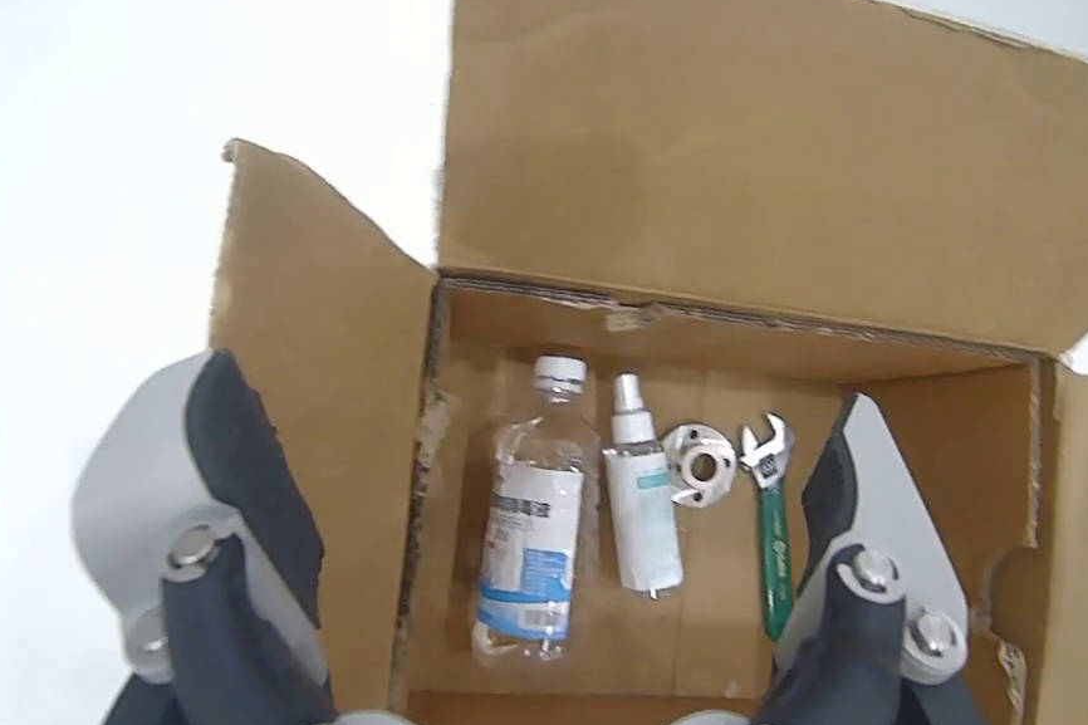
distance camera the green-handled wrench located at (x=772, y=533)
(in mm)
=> 409 mm.
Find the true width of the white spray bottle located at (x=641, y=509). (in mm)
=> 41 mm.
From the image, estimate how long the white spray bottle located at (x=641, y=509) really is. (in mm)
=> 139 mm.
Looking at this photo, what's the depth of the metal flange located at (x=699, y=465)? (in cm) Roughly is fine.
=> 41 cm.
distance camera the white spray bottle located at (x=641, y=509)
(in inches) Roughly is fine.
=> 14 in.
